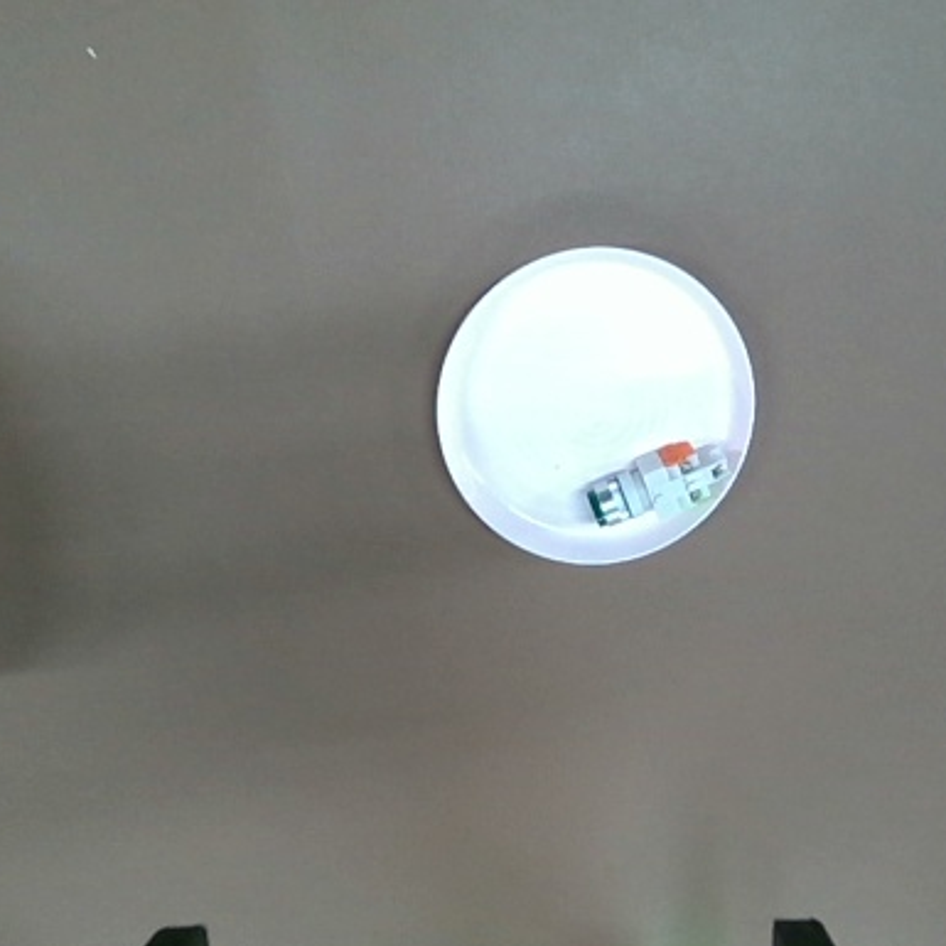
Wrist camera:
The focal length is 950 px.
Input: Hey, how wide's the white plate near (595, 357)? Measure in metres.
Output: Around 0.185 metres.
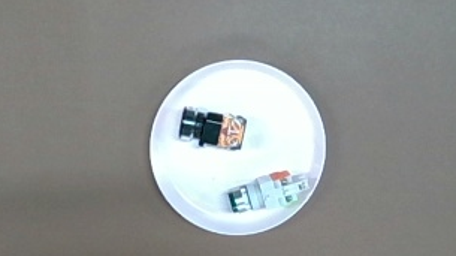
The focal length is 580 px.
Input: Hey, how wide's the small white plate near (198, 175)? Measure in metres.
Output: Around 0.186 metres.
